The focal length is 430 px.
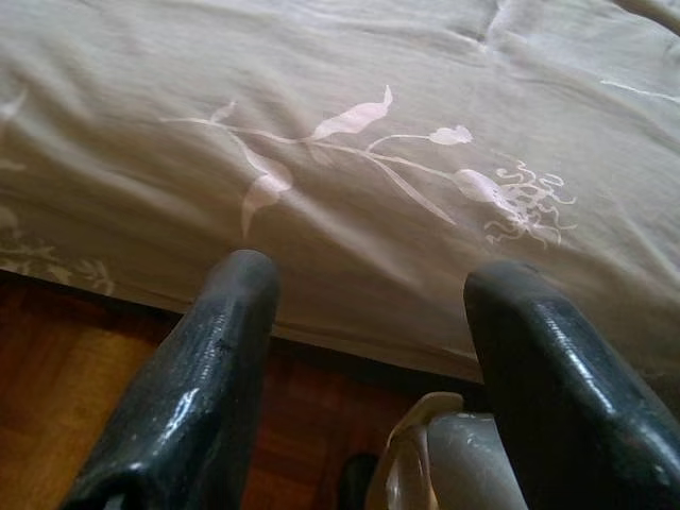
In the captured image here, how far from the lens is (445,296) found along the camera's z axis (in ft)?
0.901

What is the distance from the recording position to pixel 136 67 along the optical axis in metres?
0.288

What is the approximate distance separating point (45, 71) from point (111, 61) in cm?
4.3

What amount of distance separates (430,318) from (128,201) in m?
0.219

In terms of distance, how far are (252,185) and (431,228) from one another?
11.5 cm

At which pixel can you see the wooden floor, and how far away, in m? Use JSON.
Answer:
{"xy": [65, 384], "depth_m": 0.623}

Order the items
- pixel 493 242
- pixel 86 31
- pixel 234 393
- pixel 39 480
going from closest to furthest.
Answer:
1. pixel 234 393
2. pixel 493 242
3. pixel 86 31
4. pixel 39 480

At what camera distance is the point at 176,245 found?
305 mm

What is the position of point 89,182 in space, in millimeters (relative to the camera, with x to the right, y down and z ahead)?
(-165, -47, 284)

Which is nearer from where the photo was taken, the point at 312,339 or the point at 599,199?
the point at 599,199

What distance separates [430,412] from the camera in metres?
0.297

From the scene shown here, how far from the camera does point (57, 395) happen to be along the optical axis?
0.614m

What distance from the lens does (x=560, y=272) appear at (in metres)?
0.256

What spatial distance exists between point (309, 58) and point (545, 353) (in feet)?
0.926

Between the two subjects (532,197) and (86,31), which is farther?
(86,31)

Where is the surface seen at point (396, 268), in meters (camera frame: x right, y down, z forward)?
(0.037, 0.010, 0.270)

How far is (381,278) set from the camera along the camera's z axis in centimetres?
27.5

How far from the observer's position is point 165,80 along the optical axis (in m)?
0.285
